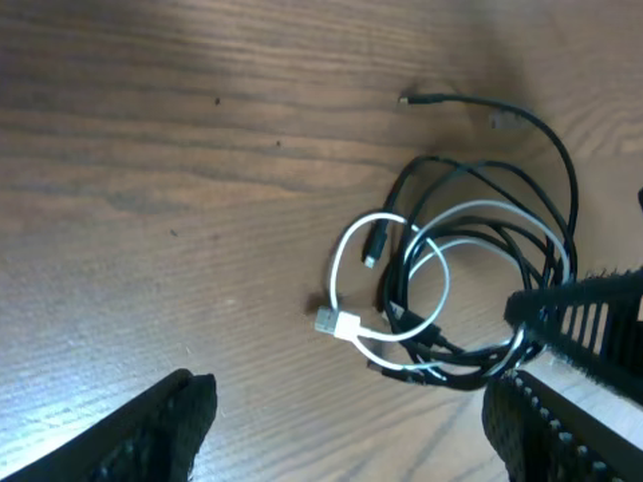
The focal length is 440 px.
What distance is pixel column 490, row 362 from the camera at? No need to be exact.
29 centimeters

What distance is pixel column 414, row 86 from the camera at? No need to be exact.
32 centimeters

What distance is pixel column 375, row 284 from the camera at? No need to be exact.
30 centimeters

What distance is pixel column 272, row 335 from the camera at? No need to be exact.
26 centimeters

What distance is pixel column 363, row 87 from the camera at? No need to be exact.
30 centimeters

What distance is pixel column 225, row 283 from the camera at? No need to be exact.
24 centimeters

